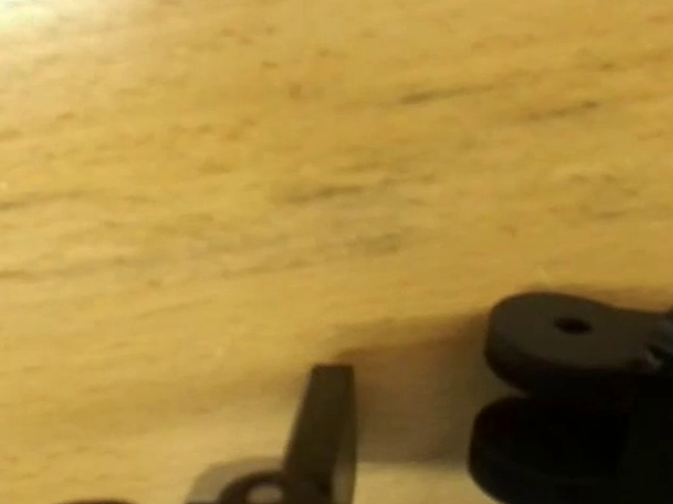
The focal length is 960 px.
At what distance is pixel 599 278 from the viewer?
147mm

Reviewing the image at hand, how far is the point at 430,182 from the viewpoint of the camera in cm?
14.5

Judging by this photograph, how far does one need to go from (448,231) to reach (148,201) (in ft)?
0.15

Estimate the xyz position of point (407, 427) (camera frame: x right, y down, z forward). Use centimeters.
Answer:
(1.2, 3.0, 16.0)

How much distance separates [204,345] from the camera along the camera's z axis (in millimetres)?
159

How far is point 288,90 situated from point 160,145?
0.071 feet

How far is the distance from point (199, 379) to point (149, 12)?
5.9cm

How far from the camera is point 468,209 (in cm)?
14.6

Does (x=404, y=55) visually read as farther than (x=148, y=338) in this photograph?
No

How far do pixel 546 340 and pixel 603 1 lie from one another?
1.91 inches

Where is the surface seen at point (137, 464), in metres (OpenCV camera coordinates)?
(-0.034, 0.037, 0.169)

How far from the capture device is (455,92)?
0.14 meters

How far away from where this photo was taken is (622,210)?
0.14m

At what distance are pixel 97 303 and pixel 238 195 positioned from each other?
0.03m

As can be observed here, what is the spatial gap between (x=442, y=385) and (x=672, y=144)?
0.05m

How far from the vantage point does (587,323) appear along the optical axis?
138mm

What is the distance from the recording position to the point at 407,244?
0.15 meters

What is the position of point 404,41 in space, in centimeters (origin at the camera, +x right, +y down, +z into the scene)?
(1.0, -3.0, 13.8)

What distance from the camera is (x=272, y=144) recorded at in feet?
0.48
